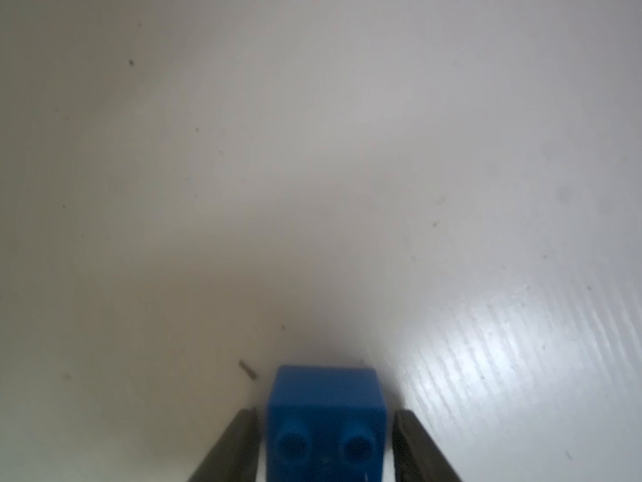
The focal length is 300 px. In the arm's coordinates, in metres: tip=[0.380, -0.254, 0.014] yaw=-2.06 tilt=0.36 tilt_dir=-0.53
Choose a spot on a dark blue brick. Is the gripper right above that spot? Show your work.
Dark blue brick: at (326, 443)
Where the gripper would land: (326, 425)
Gap right in the image ≈ 0.000 m
Gap up in the image ≈ 0.009 m (as if seen from straight overhead; perspective puts the point's pixel below the landing spot)
Image right, in the arm's axes = (cos(yaw), sin(yaw)) = (cos(-2.06), sin(-2.06)) = (-0.470, -0.883)
Image up, in the arm's axes = (-sin(yaw), cos(yaw)) = (0.883, -0.470)
Move = gap right × image right + gap up × image up = 0.000 × (-0.470, -0.883) + 0.009 × (0.883, -0.470) = (0.008, -0.004) m
Goal = tip + move = (0.380, -0.254) + (0.008, -0.004) = (0.388, -0.258) m
Distance to move = √(0.008² + (-0.004)²) = 0.009 m
Lined up (within 0.02 m)? 0.009 < 0.02, so yes
